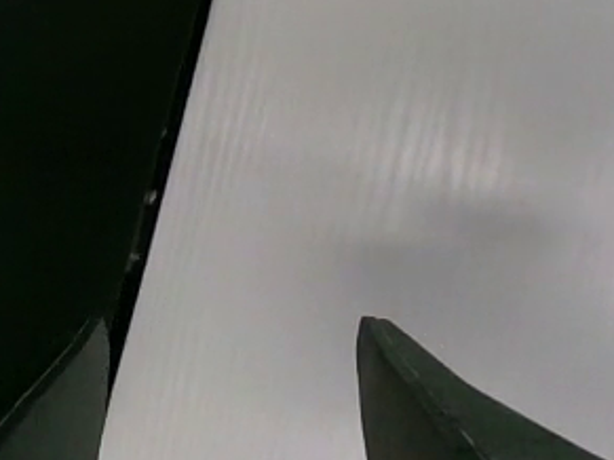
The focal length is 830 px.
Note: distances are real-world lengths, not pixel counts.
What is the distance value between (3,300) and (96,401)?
203 millimetres

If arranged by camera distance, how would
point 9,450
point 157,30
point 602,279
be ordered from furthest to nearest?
1. point 157,30
2. point 602,279
3. point 9,450

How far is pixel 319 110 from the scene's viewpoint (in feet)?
0.946

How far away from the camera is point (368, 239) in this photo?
0.939 ft

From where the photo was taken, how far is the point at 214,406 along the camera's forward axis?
0.305 metres

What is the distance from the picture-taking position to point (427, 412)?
100 millimetres

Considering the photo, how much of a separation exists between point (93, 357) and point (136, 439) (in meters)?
0.194

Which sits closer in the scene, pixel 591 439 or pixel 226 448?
pixel 591 439

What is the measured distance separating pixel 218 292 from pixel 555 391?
0.120 meters

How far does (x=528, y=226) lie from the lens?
273 millimetres

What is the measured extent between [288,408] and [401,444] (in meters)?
0.188

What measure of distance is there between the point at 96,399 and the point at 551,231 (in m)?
0.178

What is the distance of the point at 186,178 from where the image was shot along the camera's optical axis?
30.2cm

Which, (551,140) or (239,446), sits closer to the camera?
(551,140)

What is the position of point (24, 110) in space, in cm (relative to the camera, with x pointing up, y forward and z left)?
(4.6, 31.3, 11.0)

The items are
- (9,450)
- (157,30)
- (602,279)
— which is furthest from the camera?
(157,30)

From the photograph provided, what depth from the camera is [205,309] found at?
303 millimetres

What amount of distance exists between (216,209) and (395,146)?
69 mm

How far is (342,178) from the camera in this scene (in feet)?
0.943

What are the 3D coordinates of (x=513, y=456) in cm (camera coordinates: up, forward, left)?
(-2.4, 8.7, -2.1)

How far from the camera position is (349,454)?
292mm

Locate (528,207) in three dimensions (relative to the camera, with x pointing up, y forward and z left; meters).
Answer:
(0.007, 0.272, -0.071)

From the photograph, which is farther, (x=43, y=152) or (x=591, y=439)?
(x=43, y=152)
